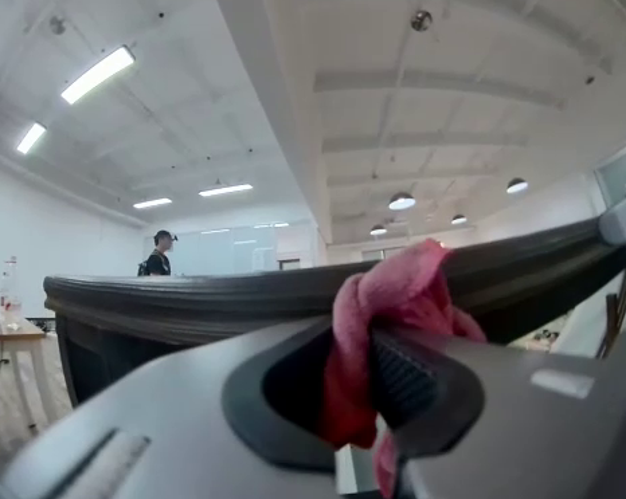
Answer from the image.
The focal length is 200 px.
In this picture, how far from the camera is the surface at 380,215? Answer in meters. 6.492 m
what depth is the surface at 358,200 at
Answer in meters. 6.121 m
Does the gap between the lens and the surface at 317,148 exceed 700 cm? nope
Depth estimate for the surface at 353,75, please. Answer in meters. 2.217 m
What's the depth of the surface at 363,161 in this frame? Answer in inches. 172.0 in
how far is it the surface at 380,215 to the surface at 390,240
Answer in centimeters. 94.9 cm
